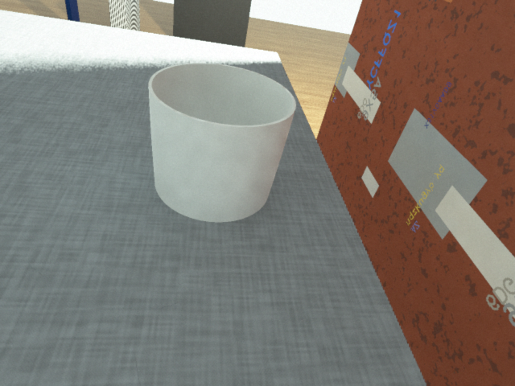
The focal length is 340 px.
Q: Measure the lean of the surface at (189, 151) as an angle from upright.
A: 2°.
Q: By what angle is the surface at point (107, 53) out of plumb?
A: 90°.
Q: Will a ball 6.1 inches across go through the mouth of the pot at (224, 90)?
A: No.
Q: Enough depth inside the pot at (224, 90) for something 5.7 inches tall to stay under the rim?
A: No.
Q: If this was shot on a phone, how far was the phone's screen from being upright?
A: 38°.
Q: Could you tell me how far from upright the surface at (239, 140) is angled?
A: 1°.
